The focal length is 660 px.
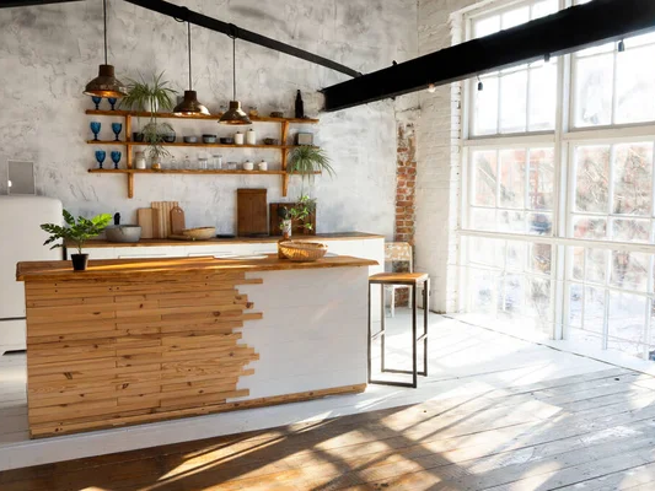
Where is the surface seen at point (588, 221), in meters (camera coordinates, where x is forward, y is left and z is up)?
(6.22, -2.46, 0.23)

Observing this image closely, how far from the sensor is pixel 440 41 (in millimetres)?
7931

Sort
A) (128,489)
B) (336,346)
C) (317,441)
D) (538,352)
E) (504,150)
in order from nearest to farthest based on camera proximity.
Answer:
(128,489) < (317,441) < (336,346) < (538,352) < (504,150)

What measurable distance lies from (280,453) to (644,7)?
11.1 feet

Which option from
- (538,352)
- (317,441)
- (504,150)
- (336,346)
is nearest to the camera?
(317,441)

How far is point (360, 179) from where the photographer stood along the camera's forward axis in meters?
8.24

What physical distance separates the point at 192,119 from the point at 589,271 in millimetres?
4478

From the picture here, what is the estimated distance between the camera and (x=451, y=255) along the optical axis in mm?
7920

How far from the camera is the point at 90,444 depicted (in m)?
3.99

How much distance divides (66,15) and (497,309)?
5606 mm

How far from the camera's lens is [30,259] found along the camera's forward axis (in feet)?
20.0

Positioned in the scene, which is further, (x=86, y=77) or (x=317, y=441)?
(x=86, y=77)

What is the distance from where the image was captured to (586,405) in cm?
468

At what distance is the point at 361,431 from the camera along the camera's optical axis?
166 inches

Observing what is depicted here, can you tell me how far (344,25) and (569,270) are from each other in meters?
3.99

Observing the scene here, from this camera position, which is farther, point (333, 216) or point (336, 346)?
point (333, 216)

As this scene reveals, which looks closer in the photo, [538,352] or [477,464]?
[477,464]

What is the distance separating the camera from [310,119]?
7.78 metres

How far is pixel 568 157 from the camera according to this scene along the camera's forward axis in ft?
20.8

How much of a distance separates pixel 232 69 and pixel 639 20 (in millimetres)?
4668

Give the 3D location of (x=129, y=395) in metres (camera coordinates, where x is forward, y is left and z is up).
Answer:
(4.30, 1.30, -0.99)

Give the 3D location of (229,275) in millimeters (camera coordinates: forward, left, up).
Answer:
(4503, 676, -207)

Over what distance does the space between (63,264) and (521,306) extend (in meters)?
4.68
